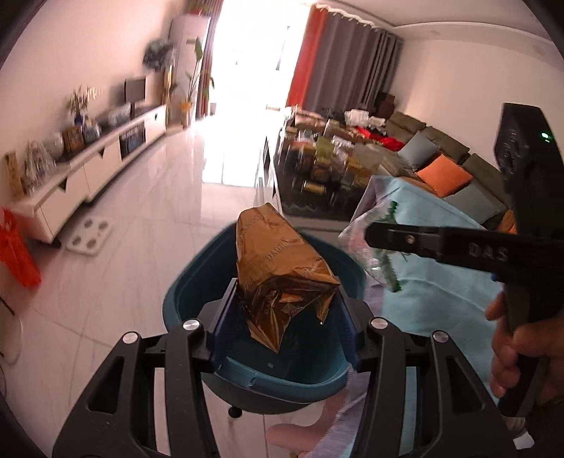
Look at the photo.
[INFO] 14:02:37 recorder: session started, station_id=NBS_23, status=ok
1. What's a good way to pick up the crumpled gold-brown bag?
Pinch it gently by a fold.
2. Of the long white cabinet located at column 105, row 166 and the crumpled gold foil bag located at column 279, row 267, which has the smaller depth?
crumpled gold foil bag
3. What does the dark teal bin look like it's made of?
It looks like it's made of smooth plastic.
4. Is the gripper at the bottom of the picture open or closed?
It is partly open, with its two fingers apart on either side of the crumpled bag.
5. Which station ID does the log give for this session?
The log gives the station ID as NBS_23.
